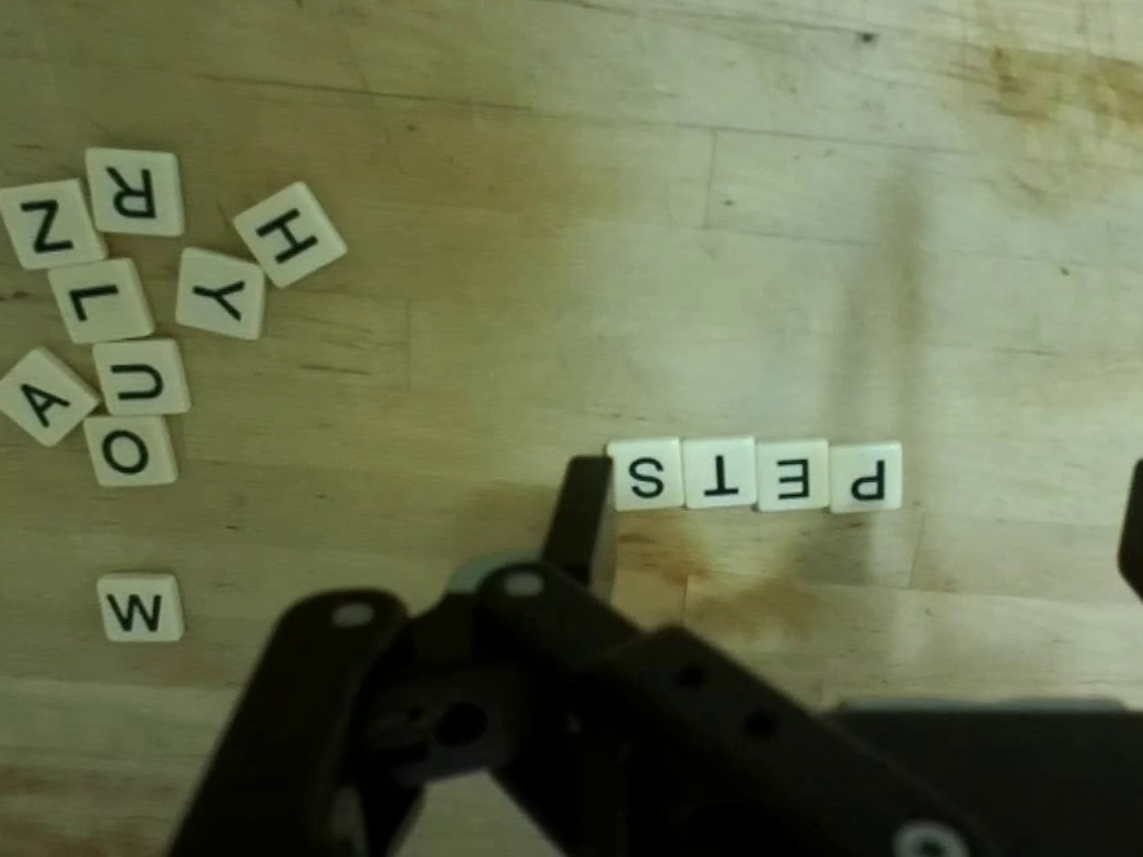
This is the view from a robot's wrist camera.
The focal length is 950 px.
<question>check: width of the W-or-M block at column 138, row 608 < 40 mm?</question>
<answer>yes</answer>
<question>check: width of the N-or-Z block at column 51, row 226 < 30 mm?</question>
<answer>yes</answer>
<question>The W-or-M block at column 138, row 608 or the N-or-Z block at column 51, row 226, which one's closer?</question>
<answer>the N-or-Z block</answer>
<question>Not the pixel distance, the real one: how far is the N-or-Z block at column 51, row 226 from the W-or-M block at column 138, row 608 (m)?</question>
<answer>about 0.100 m</answer>
